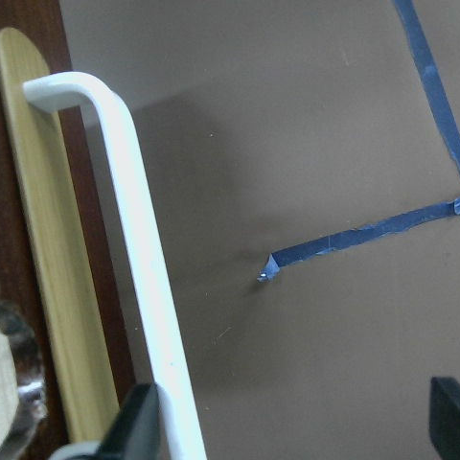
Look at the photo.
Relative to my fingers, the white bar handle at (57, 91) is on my left.
